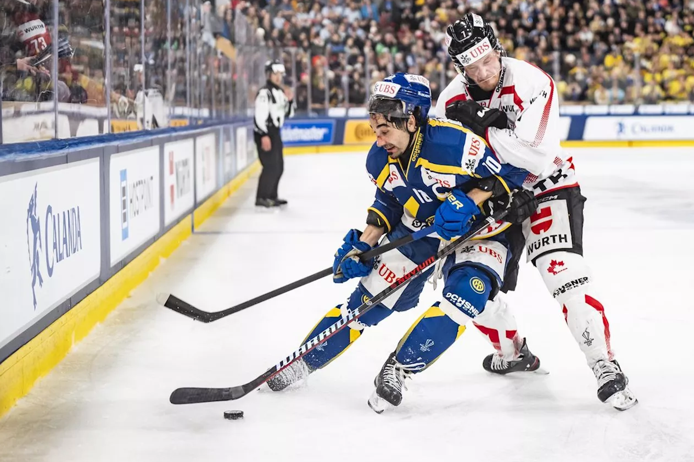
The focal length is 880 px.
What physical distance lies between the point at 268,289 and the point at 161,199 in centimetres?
122

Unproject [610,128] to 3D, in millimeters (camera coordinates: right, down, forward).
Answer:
(5323, -2060, 17827)

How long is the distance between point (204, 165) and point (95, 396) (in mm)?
5255

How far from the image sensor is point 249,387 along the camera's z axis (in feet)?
8.93

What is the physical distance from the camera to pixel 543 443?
8.15ft

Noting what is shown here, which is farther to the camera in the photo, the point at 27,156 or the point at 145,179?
the point at 145,179

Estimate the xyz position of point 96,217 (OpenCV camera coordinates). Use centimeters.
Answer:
(-111, -6, 391)

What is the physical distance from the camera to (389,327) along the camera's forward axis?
398 centimetres

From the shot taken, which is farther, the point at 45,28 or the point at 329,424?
the point at 45,28

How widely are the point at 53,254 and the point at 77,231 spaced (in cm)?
36

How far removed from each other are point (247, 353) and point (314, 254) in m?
2.54

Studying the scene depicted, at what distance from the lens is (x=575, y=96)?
57.8ft

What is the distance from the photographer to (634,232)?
707cm

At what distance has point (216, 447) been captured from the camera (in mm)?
2441

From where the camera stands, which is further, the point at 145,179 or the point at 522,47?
the point at 522,47

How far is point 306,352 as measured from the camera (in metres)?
2.77

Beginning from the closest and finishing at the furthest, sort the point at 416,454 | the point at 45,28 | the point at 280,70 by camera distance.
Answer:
the point at 416,454 → the point at 45,28 → the point at 280,70

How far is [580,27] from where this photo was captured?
19798 mm

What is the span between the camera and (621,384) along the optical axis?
2.72 m

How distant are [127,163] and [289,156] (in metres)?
12.2

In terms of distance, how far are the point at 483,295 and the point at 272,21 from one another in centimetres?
1681

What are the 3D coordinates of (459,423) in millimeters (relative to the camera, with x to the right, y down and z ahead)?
(337, 578, 2652)

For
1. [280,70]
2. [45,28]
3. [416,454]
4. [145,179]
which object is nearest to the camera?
[416,454]
